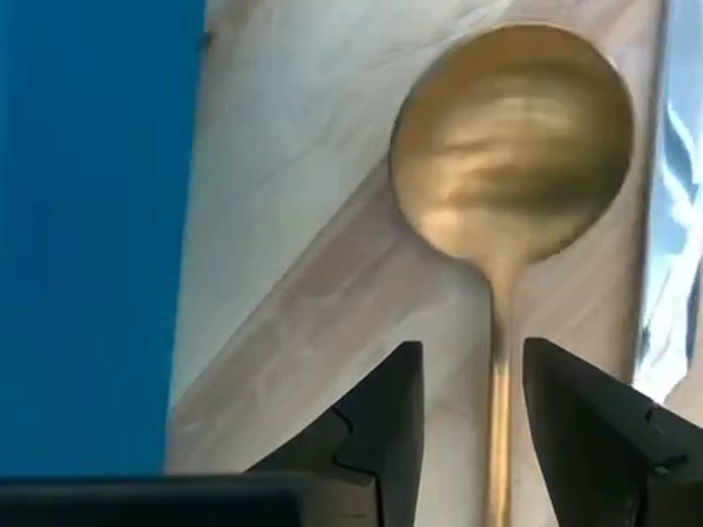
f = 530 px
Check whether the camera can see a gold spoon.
Yep
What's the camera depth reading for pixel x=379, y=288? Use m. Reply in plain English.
Relative to the camera, pixel x=379, y=288 sits at a depth of 0.118 metres.
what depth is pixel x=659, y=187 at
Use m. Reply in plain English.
In camera coordinates, pixel x=659, y=187 has a depth of 0.107 metres.
